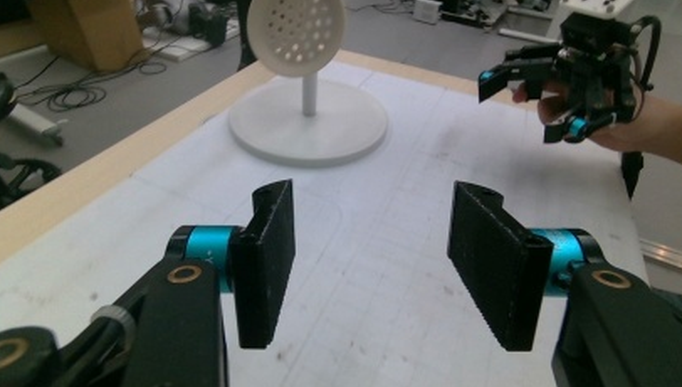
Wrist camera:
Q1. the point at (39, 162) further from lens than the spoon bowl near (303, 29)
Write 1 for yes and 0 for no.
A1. 1

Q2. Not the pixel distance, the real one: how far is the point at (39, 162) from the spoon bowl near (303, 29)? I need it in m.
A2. 1.212 meters

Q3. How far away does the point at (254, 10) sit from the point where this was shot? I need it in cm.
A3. 35.3 centimeters

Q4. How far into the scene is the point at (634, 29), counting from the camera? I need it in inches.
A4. 12.8 inches

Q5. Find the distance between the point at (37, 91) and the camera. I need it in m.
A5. 1.701 meters

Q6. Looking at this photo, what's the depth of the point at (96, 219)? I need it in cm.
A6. 33.2 centimeters

